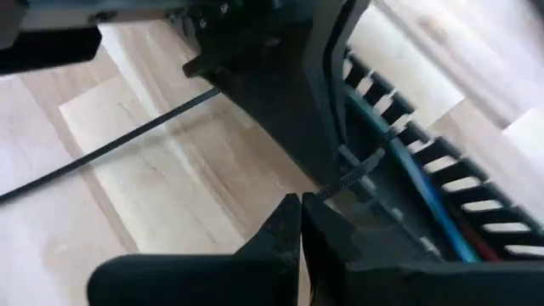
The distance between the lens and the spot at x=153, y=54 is 18.6 centimeters.
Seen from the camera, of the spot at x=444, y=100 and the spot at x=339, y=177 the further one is the spot at x=444, y=100.
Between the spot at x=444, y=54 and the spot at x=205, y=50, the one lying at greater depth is the spot at x=444, y=54.
